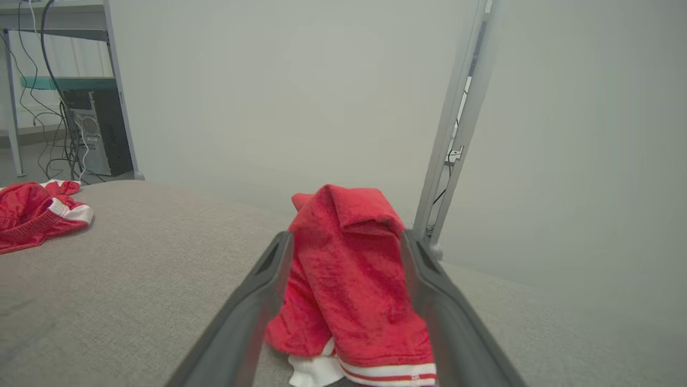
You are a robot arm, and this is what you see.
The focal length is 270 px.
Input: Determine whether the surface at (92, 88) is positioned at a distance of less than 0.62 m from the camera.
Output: No
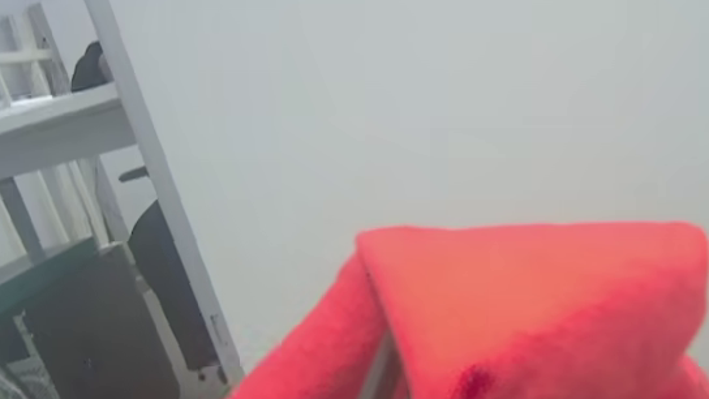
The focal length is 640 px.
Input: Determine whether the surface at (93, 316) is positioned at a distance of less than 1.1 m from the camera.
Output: No
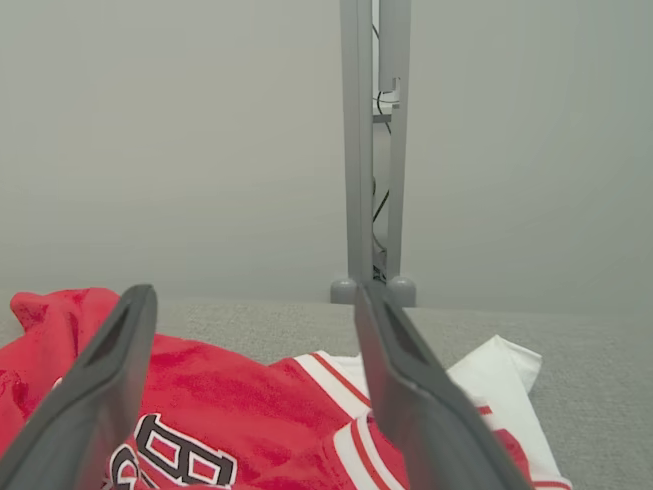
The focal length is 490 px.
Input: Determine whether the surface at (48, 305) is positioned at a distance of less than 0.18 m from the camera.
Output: No
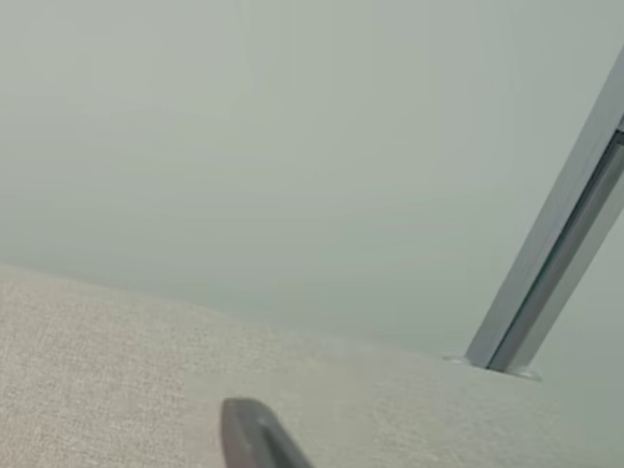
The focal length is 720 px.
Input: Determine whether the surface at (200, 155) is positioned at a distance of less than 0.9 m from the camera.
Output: Yes
